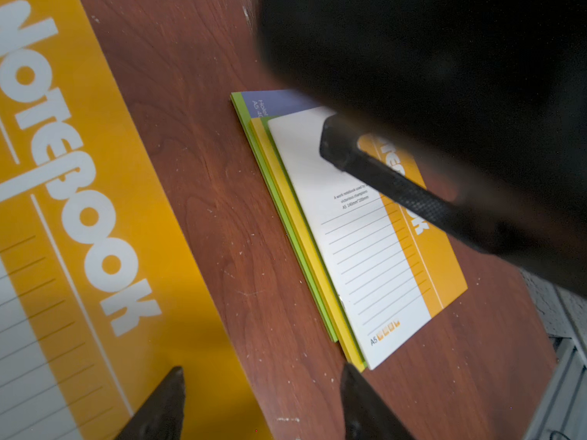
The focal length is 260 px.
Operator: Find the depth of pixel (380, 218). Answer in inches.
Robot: roughly 9.7 inches
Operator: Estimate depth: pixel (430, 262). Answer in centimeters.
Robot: roughly 26.1 centimeters
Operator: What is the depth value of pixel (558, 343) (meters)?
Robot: roughly 0.466 meters
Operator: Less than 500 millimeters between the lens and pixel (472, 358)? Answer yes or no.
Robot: yes
